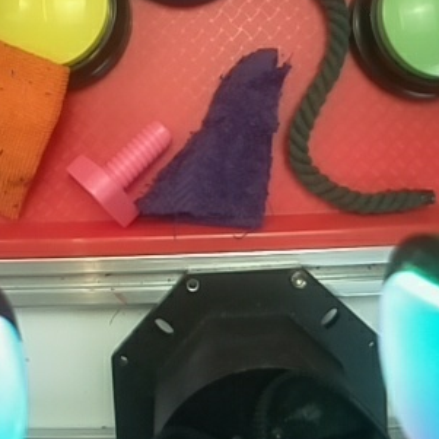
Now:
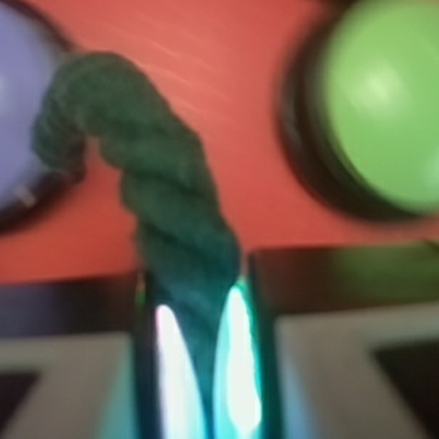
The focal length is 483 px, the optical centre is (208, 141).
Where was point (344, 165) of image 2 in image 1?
[381, 36]
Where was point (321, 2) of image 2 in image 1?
out of view
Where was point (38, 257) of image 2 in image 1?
[190, 30]
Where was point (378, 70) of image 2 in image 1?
out of view
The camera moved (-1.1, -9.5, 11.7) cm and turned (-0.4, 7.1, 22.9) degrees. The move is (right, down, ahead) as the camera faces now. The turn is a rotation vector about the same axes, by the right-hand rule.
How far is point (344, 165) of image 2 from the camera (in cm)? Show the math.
In image 1: (381, 36)
Lens distortion: small
With the camera's turn undone = (381, 36) rotated by (0.4, -7.1, -22.9) degrees = (265, -10)
Parallax in y = -10 - 165 = -175 px
Pixels from centre = -10 - 141 = -151 px
Depth = (focal length * move down - pixels from centre * move ahead) / parallax = (483 * (-9.5) - (-151) * 11.7) / (-175) = (-4588.5 - (-1766.7)) / (-175) = -2821.8 / (-175) = 16.1 cm
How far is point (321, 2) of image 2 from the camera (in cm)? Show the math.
In image 1: out of view, so can't triangulate
Depth: about 18.9 cm
